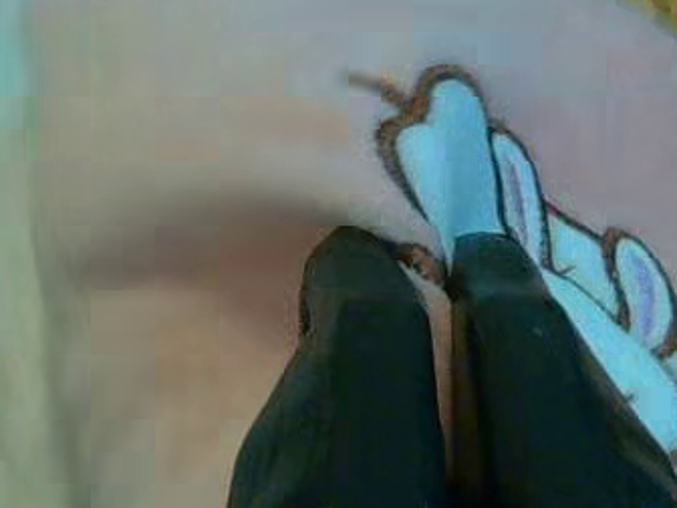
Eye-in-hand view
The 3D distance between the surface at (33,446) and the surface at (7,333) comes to 4.8cm.
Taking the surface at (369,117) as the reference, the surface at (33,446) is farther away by 13.6cm.
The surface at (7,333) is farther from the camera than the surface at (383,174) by 18.1cm.
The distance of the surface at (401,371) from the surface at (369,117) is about 5.6cm.
